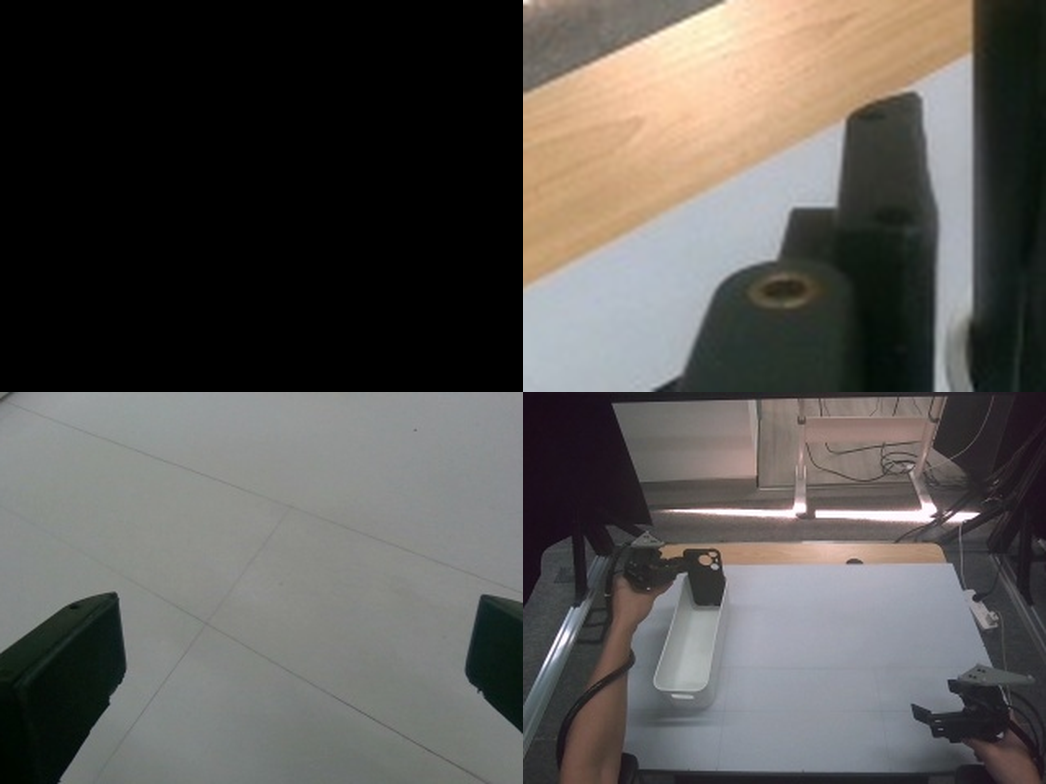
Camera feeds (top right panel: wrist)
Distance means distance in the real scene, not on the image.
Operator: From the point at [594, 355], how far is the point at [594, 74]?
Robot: It comes to 138 mm.
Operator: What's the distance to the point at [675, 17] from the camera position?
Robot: 1377 mm, roughly.
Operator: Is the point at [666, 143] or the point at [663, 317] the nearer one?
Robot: The point at [663, 317] is closer.
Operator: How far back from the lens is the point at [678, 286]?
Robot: Roughly 253 mm from the viewpoint.
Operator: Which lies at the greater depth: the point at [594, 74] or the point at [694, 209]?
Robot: The point at [594, 74] sits farther back.
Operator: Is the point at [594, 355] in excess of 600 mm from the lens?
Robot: nope
